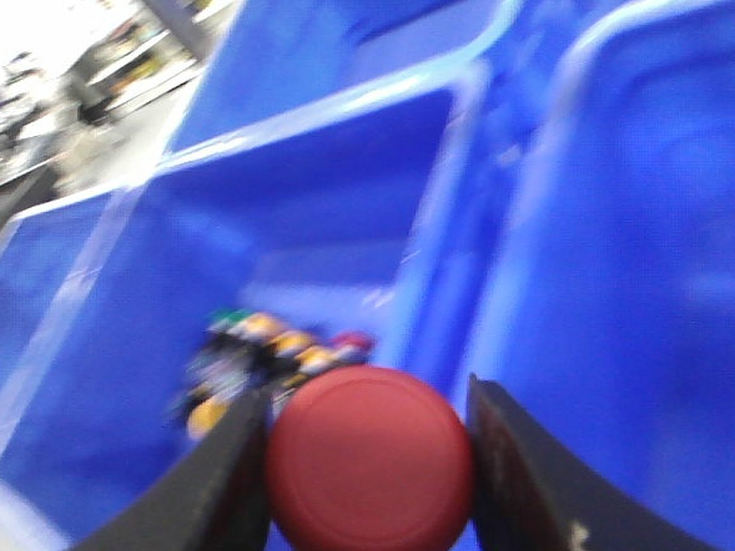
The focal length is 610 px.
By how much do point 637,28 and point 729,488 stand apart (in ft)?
0.751

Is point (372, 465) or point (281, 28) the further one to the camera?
point (281, 28)

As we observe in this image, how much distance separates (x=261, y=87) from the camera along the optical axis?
28.62 inches

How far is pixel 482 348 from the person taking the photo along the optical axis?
0.825 feet

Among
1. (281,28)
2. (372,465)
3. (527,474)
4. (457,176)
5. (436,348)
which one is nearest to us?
(527,474)

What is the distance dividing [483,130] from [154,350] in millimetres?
437

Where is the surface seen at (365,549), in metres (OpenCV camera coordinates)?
(0.000, 0.046, 0.104)

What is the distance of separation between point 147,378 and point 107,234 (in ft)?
0.491

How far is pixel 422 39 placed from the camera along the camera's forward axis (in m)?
0.729

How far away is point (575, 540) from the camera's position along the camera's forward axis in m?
0.067

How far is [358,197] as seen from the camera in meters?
0.510

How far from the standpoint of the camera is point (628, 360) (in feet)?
1.033

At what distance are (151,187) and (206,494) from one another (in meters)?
0.594

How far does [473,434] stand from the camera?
0.347 feet

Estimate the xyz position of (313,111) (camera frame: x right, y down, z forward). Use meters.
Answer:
(-0.040, -0.122, 0.454)

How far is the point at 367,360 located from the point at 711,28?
13.16 inches

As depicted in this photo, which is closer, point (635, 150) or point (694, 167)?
point (635, 150)

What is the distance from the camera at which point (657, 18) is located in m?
0.276

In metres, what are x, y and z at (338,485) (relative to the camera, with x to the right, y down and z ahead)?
(-0.005, 0.037, 0.109)

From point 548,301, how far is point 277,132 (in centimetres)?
28.5

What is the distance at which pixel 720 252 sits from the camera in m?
0.372

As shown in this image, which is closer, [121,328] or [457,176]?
[457,176]

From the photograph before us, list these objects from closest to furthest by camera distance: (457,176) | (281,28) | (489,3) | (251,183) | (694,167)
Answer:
(457,176) → (694,167) → (251,183) → (489,3) → (281,28)
